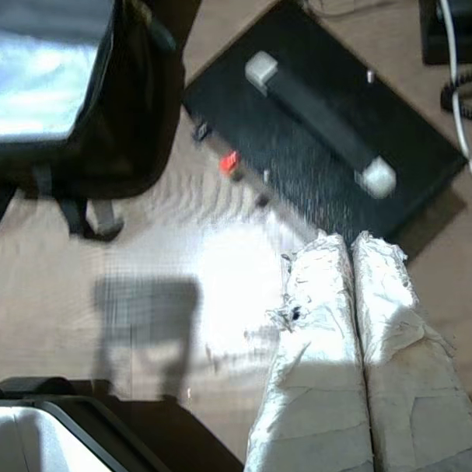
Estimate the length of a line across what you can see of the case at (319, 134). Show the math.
Actual span ≈ 27.1 cm
Edges: (224, 50), (414, 219)
Span in pixels = √((414 − 224)² + (219 − 50)²) = 254 px
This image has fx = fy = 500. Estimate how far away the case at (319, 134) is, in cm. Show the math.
Depth = focal length × actual span ÷ span in pixels = 500 × 27.1 ÷ 254 = 53.3 cm
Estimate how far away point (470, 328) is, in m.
0.63
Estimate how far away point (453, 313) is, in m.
0.63
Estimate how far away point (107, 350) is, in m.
0.65
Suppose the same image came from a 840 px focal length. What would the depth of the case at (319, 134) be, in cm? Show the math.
Depth = focal length × actual span ÷ span in pixels = 840 × 27.1 ÷ 254 = 89.6 cm
